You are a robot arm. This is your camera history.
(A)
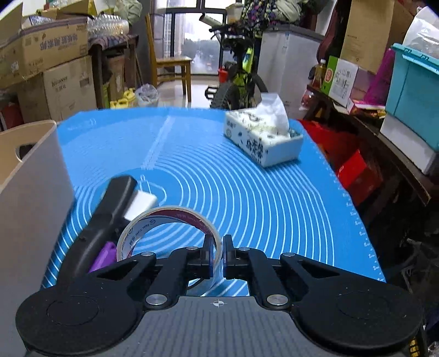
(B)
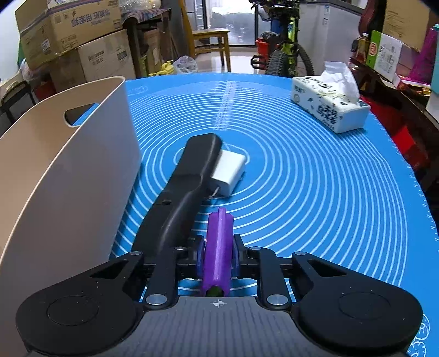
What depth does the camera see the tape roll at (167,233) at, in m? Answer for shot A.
about 0.227 meters
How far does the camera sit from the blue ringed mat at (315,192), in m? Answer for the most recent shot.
about 0.216 meters
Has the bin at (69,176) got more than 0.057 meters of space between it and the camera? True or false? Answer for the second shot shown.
true
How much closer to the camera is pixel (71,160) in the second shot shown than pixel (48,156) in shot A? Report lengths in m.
0.058 meters
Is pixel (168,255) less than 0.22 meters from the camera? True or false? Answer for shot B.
true
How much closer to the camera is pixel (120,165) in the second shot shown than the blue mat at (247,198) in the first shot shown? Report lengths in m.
0.095 meters
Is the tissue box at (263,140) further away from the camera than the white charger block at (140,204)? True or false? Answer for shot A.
true
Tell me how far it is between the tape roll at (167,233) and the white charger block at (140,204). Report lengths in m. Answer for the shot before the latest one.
about 0.046 meters
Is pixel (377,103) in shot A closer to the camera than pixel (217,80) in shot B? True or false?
false
